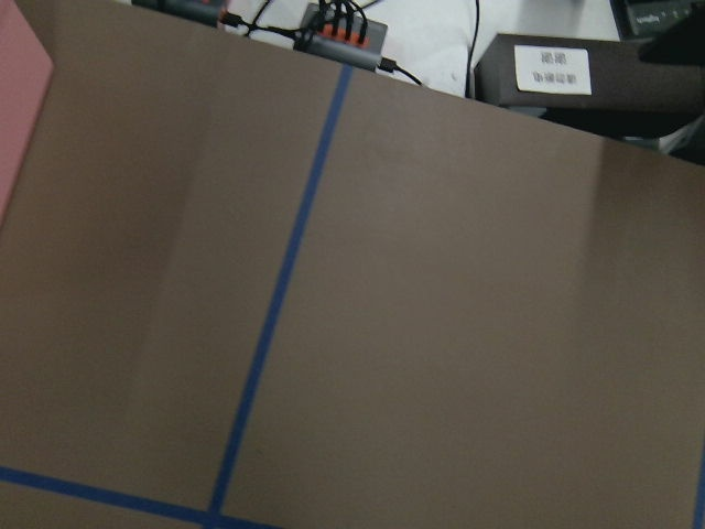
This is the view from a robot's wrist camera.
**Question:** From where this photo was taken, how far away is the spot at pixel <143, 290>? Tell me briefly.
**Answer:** The range from the camera to the spot at pixel <143, 290> is 0.410 m.

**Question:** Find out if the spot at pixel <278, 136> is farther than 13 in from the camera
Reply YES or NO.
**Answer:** YES

